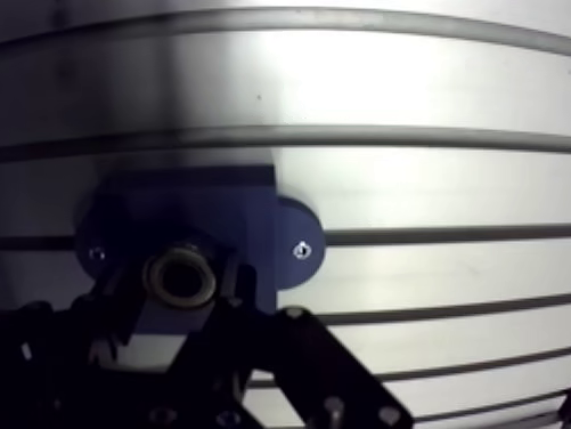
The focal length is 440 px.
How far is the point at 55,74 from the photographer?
164 mm

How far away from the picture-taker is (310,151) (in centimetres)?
18.8

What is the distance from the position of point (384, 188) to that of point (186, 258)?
0.094 metres

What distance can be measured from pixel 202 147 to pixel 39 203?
0.290 ft

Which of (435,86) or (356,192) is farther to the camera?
(356,192)

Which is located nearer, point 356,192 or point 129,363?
point 356,192

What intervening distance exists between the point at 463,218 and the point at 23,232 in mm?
224

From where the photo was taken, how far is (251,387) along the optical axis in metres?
0.251

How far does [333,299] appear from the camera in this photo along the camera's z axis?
22.2 centimetres

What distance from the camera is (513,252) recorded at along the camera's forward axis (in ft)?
0.712

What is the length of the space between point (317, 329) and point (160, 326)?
10.1cm

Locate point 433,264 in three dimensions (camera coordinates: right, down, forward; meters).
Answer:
(0.077, 0.025, 0.217)

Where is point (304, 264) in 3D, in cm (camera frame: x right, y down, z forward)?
(0.9, 2.2, 19.6)

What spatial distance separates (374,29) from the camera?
0.170 meters

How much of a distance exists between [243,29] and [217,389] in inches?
5.39

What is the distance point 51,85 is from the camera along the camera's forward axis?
6.52 inches

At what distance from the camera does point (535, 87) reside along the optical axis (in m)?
0.177

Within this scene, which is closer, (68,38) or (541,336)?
(68,38)

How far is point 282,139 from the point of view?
0.189 meters

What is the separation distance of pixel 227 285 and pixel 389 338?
12.2 centimetres

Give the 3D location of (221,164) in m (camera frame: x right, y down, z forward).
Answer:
(-0.027, -0.021, 0.187)
